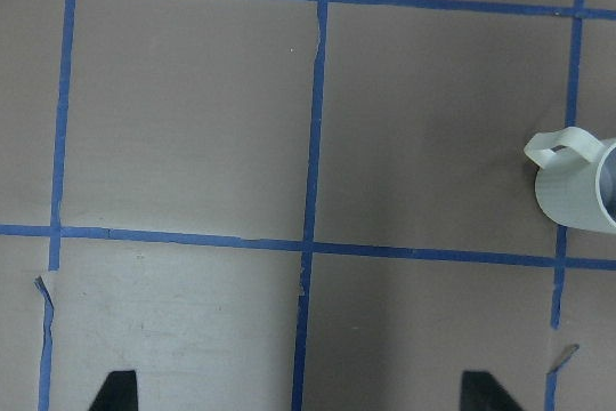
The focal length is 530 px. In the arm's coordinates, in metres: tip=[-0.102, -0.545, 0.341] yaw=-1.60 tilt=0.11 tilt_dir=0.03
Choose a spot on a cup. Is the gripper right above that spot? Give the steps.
Cup: pixel (574, 183)
Spot straight below the gripper: (270, 256)
Offset right in the image ≈ 0.247 m
Offset up in the image ≈ 0.065 m
Image right, in the arm's axes = (cos(yaw), sin(yaw)) = (cos(-1.60), sin(-1.60)) = (-0.029, -1.000)
Image up, in the arm's axes = (-sin(yaw), cos(yaw)) = (1.000, -0.029)
Move = offset right × image right + offset up × image up = 0.247 × (-0.029, -1.000) + 0.065 × (1.000, -0.029) = (0.058, -0.249) m
New position = tip + move = (-0.102, -0.545) + (0.058, -0.249) = (-0.044, -0.794) m
Length of the move = √(0.058² + (-0.249)²) = 0.256 m
Lined up (within 0.02 m)? 0.256 ≥ 0.02, so no
